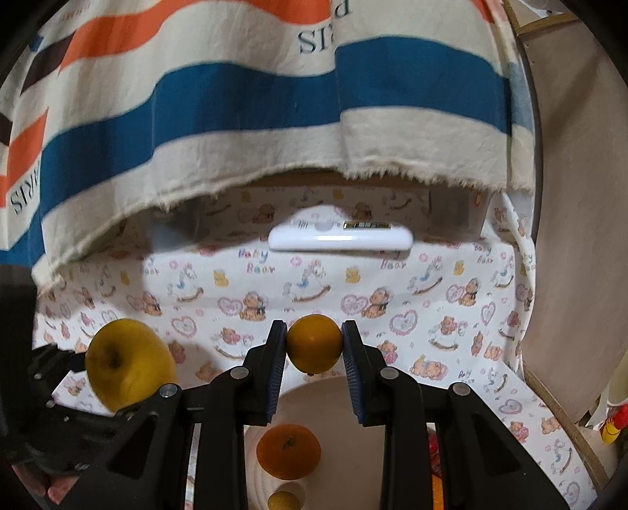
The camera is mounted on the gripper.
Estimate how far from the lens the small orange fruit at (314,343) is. about 4.3 in
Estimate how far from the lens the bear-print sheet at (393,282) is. about 9.6 in
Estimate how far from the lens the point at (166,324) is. about 10.1 in
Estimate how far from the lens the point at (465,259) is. about 9.6 in
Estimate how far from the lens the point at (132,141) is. about 6.0 in
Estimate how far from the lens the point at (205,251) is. about 9.2 in
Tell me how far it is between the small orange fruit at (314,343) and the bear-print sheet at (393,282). about 6.3 in
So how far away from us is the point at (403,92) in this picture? about 5.2 in
